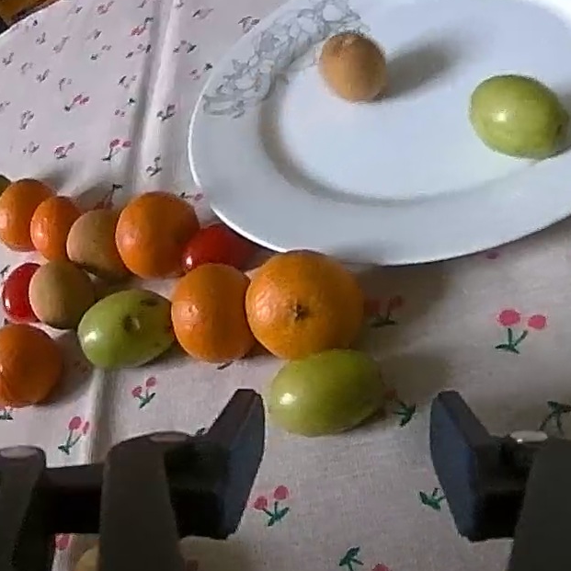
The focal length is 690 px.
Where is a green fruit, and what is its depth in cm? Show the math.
Location: (518, 115)
Opposite edges: (508, 155), (527, 76)
Apparent size = √((527 - 508)² + (155 - 76)²) = 81 px
Physical size ≈ 2.7 cm
Distance = focal length × physical size / apparent size = 690 × 2.7 / 81 = 23.0 cm
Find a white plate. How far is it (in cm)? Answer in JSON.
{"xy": [390, 181], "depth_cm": 23.9}
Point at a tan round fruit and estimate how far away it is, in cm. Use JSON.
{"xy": [63, 293], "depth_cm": 24.1}
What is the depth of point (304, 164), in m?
0.259
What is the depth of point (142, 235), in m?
0.236
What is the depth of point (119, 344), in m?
0.214
